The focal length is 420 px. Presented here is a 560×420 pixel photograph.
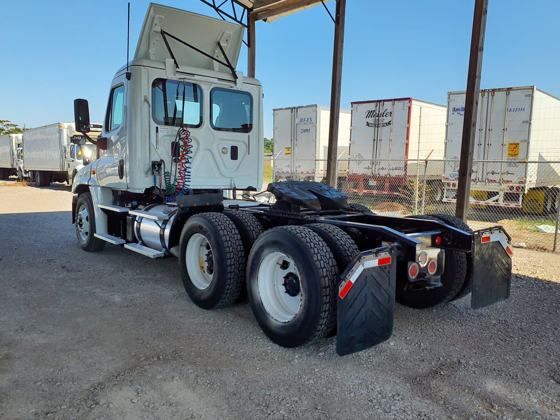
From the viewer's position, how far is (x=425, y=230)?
13.8 ft

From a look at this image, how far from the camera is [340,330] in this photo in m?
3.09

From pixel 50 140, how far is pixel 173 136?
18938 mm

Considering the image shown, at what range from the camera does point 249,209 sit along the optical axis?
522 centimetres

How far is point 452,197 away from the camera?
521 inches

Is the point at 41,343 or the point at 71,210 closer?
the point at 41,343

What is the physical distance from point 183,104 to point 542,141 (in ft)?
36.6

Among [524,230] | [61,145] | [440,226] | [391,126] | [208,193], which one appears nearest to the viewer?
[440,226]

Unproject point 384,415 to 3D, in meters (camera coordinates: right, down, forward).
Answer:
(0.66, 1.31, 2.69)

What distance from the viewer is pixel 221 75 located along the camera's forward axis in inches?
243

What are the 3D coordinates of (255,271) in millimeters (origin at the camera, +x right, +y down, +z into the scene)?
(-230, 569, 3896)

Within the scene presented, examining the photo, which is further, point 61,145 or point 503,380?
point 61,145

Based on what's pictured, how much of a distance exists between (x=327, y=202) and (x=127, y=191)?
10.8 feet

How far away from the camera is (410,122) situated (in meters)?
14.7

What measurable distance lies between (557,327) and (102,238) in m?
5.99

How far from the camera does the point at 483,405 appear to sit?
111 inches

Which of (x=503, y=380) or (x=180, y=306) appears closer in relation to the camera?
(x=503, y=380)

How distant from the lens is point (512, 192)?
1220 cm

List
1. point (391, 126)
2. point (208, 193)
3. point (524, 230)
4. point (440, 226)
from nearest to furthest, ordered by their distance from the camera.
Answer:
point (440, 226) → point (208, 193) → point (524, 230) → point (391, 126)

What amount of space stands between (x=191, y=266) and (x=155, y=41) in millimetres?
3151

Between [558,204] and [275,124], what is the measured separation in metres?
12.6

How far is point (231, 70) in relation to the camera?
20.6ft

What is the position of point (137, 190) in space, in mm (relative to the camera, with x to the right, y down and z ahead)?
(-1943, -270, 5706)
